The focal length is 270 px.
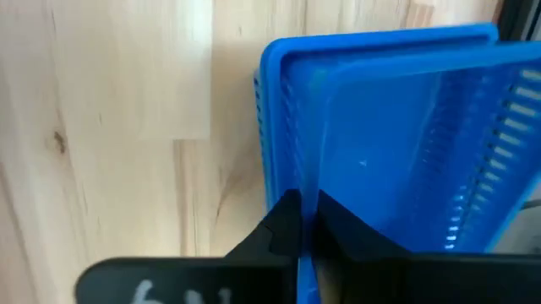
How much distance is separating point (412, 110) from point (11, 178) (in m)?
0.214

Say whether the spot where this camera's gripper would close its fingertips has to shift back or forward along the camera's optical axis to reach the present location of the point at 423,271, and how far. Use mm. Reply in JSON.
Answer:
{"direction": "back", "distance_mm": 75}

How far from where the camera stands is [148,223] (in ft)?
0.535

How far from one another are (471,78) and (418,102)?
27mm

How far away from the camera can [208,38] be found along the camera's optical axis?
0.143 meters

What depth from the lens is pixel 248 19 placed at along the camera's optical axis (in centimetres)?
14.8

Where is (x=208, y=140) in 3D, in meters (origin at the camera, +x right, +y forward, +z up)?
(-0.037, 0.161, 0.008)

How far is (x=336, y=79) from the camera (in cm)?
7.6

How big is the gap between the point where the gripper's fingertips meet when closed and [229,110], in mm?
76

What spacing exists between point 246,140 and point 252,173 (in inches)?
0.92

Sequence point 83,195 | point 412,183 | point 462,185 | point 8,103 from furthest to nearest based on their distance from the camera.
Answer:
point 412,183, point 462,185, point 83,195, point 8,103

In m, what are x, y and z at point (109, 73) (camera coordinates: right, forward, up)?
(-0.079, 0.131, 0.038)

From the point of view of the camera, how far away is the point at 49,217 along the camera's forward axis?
14.0 centimetres

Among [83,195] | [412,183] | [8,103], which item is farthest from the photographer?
[412,183]

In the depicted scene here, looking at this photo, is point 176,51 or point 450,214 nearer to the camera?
point 176,51

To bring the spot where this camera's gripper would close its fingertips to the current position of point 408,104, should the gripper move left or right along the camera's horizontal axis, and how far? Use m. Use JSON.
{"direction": "right", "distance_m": 0.069}

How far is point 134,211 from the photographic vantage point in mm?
157

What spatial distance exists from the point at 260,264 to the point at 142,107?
0.132 meters

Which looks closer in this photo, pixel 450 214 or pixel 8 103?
pixel 8 103

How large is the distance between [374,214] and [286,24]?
0.456 feet

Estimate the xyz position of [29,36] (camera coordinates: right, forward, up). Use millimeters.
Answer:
(-103, 115, 50)

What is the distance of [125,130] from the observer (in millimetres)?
142

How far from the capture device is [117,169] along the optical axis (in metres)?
0.146

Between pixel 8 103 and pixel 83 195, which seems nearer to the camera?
pixel 8 103

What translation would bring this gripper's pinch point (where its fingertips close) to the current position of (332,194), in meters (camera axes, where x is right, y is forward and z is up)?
(0.028, 0.062, -0.008)

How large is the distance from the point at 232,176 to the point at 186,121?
4.6cm

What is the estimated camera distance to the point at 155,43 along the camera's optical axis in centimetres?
13.4
